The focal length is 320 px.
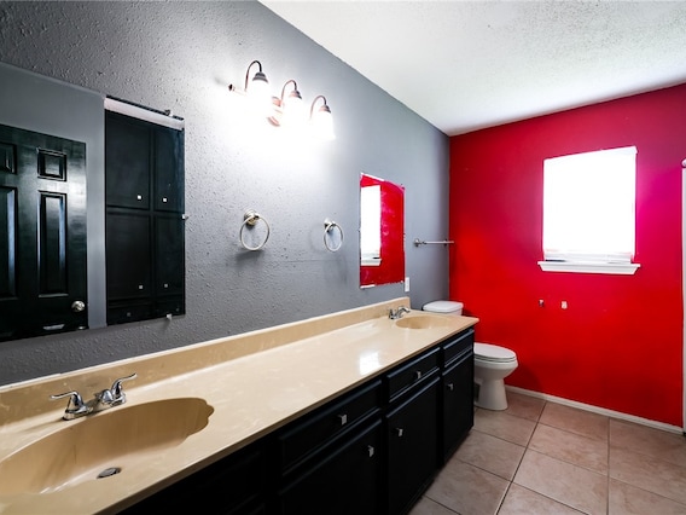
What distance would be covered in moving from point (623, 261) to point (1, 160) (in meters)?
3.37

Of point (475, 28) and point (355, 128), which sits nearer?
point (475, 28)

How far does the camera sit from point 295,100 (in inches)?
62.1

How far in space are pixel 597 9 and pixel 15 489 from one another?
2738 millimetres

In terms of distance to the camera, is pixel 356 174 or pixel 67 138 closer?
pixel 67 138

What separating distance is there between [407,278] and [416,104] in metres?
1.39

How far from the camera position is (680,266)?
2141 millimetres

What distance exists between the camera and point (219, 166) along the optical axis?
142 cm

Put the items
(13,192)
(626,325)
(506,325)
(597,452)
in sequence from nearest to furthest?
(13,192) → (597,452) → (626,325) → (506,325)

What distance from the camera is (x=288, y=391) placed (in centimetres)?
113

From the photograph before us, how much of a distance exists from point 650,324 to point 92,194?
334 centimetres

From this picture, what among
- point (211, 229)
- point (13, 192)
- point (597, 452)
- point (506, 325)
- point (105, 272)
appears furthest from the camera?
point (506, 325)

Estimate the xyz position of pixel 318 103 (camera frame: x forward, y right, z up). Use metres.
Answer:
(1.81, -0.13, 0.85)

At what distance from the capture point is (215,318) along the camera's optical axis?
1407mm

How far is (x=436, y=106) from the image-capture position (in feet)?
8.45

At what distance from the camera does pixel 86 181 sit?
3.55 feet

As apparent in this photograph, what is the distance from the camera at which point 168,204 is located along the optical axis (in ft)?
4.16

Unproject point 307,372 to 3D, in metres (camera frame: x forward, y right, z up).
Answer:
(1.29, -0.14, -0.45)

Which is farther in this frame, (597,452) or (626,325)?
(626,325)

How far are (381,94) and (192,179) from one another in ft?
5.13

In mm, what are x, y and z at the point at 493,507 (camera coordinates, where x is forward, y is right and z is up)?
(1599, 762, -1260)

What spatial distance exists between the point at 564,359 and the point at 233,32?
318 centimetres

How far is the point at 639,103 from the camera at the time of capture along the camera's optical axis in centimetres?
227
